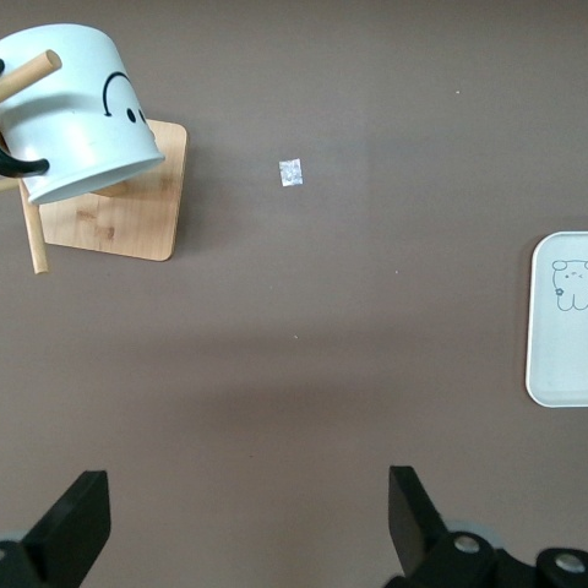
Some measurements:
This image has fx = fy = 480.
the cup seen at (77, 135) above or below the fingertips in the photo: above
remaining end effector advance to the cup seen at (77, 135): 5 in
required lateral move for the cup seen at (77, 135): left
